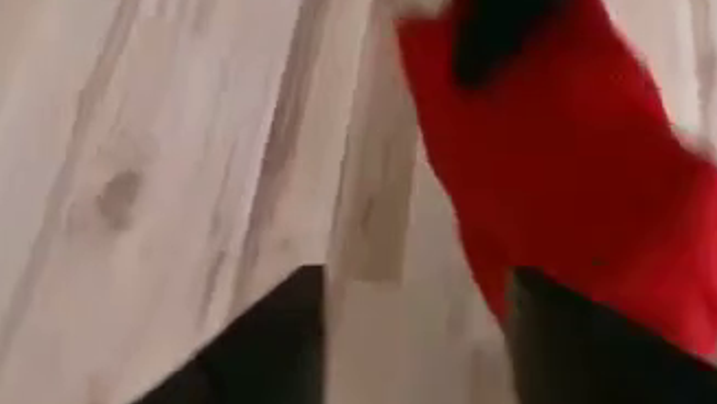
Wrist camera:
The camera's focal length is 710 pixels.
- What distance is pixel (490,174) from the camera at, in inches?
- 7.7 inches
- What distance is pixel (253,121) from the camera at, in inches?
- 15.6 inches
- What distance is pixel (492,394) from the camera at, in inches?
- 15.2 inches
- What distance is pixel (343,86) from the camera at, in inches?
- 16.7 inches
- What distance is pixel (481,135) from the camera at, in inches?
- 7.8 inches
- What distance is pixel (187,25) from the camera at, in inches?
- 15.9 inches
